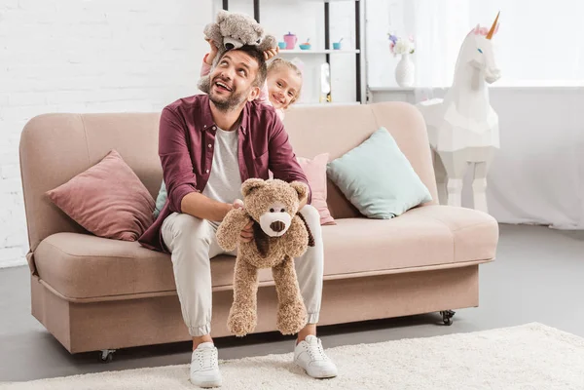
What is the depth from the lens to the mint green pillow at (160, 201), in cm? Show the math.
Opposite edges: (165, 183), (154, 218)
Real size across the line of sight ≈ 13.0 cm
Size in pixels = √((165 − 154)² + (218 − 183)²) = 37 px
Focal length ≈ 810 px
Distance = focal length × real size ÷ size in pixels = 810 × 13.0 ÷ 37 = 284.6 cm
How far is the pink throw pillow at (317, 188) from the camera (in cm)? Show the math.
Opposite edges: (316, 155), (322, 225)
Real size across the line of sight ≈ 27.7 cm
Size in pixels = √((322 − 316)² + (225 − 155)²) = 70 px
Distance = focal length × real size ÷ size in pixels = 810 × 27.7 ÷ 70 = 320.5 cm
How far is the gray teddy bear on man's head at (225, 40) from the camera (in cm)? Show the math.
Opposite edges: (198, 85), (274, 37)
Real size across the line of sight ≈ 29.4 cm
Size in pixels = √((274 − 198)² + (85 − 37)²) = 90 px
Distance = focal length × real size ÷ size in pixels = 810 × 29.4 ÷ 90 = 264.6 cm
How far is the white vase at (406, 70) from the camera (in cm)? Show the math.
Opposite edges: (405, 53), (405, 87)
Real size across the line of sight ≈ 24.1 cm
Size in pixels = 87 − 53 = 34 px
Distance = focal length × real size ÷ size in pixels = 810 × 24.1 ÷ 34 = 574.1 cm
